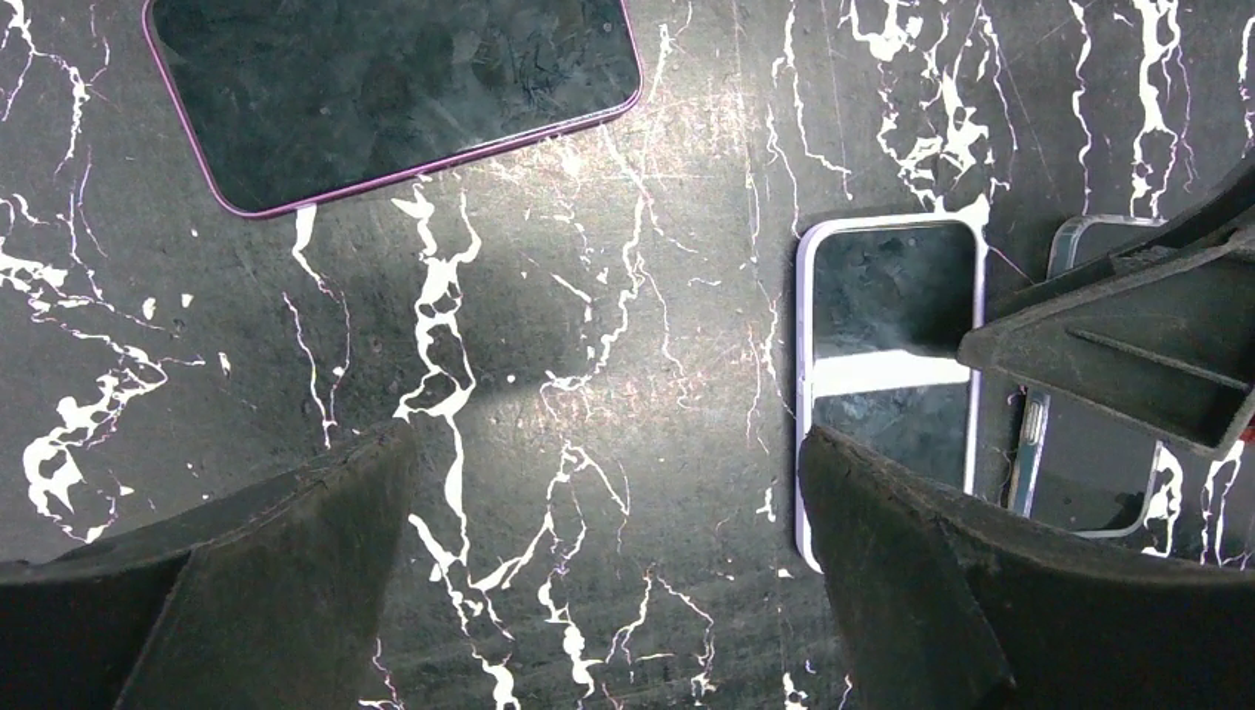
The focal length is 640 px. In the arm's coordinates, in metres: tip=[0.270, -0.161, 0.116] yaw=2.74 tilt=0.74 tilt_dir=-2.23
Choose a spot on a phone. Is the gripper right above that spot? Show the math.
Phone: pixel (338, 95)
Spot straight below the gripper: (549, 366)
Gap right in the image: about -0.070 m
Gap up in the image: about 0.092 m
Image right, in the arm's axes = (cos(yaw), sin(yaw)) = (cos(2.74), sin(2.74)) = (-0.920, 0.391)
Image up, in the arm's axes = (-sin(yaw), cos(yaw)) = (-0.391, -0.920)
Move = gap right * image right + gap up * image up = -0.070 * (-0.920, 0.391) + 0.092 * (-0.391, -0.920) = (0.028, -0.112) m
Target = tip + move = (0.270, -0.161) + (0.028, -0.112) = (0.298, -0.273) m
Length of the move = sqrt(0.028^2 + (-0.112)^2) = 0.115 m
Lined up (within 0.02 m)? 0.115 >= 0.02, so no
